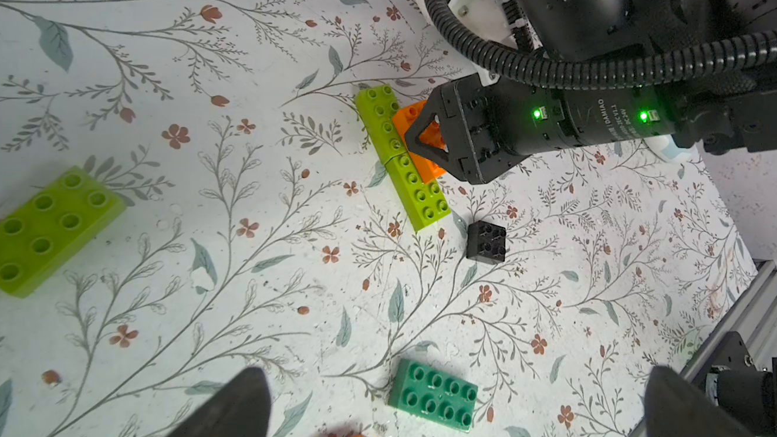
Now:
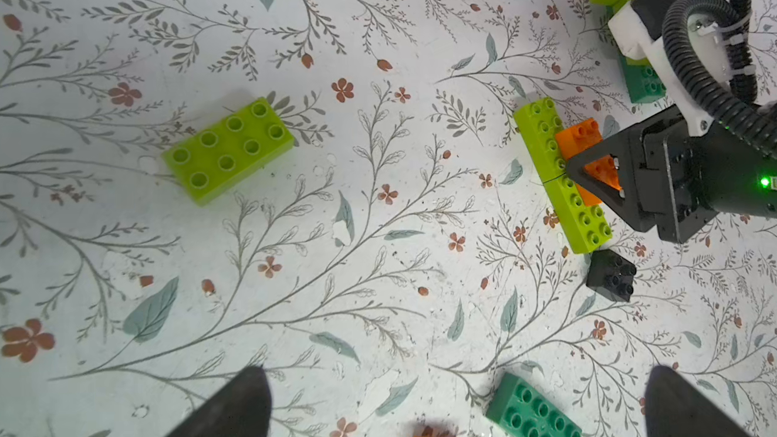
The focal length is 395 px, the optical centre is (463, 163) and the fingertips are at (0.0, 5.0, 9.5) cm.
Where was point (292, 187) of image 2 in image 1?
[135, 249]
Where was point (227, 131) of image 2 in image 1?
[36, 212]
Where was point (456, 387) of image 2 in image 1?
[354, 388]
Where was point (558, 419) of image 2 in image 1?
[454, 384]
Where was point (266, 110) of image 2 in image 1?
[81, 179]
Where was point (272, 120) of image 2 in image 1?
[91, 187]
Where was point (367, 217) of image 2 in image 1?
[228, 257]
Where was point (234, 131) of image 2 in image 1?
[44, 210]
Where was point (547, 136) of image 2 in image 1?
[383, 119]
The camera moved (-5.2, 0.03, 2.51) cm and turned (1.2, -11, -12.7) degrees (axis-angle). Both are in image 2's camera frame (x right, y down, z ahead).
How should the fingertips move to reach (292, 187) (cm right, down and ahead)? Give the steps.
In image 1: (135, 249)
Lens distortion: small
Corrected for the turn = (135, 249) rotated by (-1.2, 11, 12.7) degrees = (236, 189)
Disparity in x = 236 − 292 = -56 px
Pixels from centre = 236 − 463 = -227 px
Depth = (focal length × move right − pixels from centre × move ahead) ÷ disparity = (395 × (-5.2) − (-227) × 2.51) ÷ (-56) = (-2054 − (-569.77)) ÷ (-56) = -1484.23 ÷ (-56) = 26.5 cm
Right of the camera = (x − centre x) × depth ÷ focal length = (292 − 463) × 26.5 ÷ 395 = -11.5 cm
Down from the camera = (y − centre y) × depth ÷ focal length = (187 − 163) × 26.5 ÷ 395 = 1.6 cm
From the fingertips = (right, down, depth) − fingertips = (-11.5, 1.6, 26.5) − (0.0, 5.0, 9.5) = (-11.5, -3.4, 17.0) cm
Would the fingertips close on that exact spot? no
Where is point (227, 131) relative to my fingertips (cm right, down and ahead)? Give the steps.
In image 1: (36, 212)
Lens distortion: small
Corrected for the turn = (36, 212) rotated by (-1.2, 11, 12.7) degrees = (172, 139)
Disparity in x = 172 − 227 = -55 px
Pixels from centre = 172 − 463 = -291 px
Depth = (focal length × move right − pixels from centre × move ahead) ÷ disparity = (395 × (-5.2) − (-291) × 2.51) ÷ (-55) = (-2054 − (-730.41)) ÷ (-55) = -1323.59 ÷ (-55) = 24.1 cm
Right of the camera ≈ -14.4 cm
Down from the camera ≈ -1.8 cm
From the fingertips = (right, down, depth) − fingertips = (-14.4, -1.8, 24.1) − (0.0, 5.0, 9.5) = (-14.4, -6.8, 14.6) cm
Would the fingertips close on that exact spot? no
